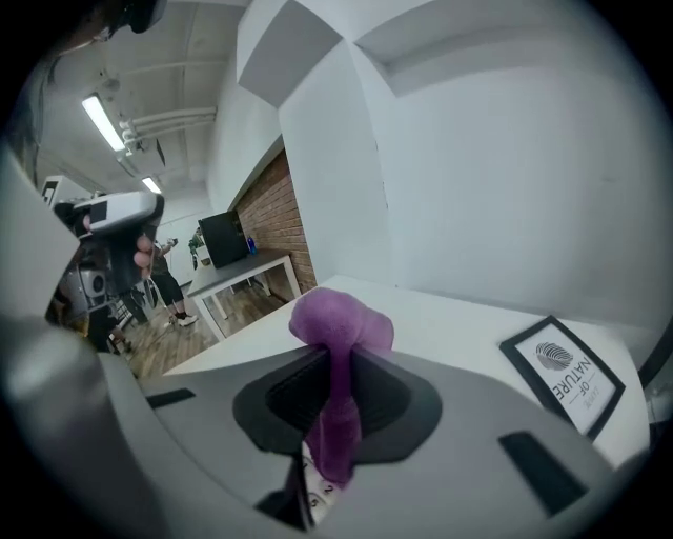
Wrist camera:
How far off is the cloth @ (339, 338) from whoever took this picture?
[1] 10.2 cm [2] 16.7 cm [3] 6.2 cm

[1]

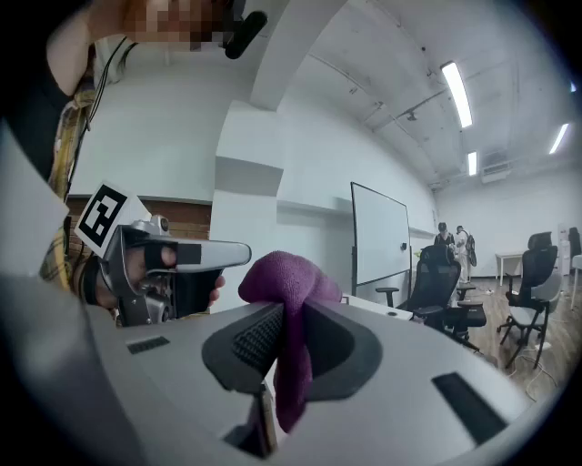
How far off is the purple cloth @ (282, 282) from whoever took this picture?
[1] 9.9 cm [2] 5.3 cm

[1]

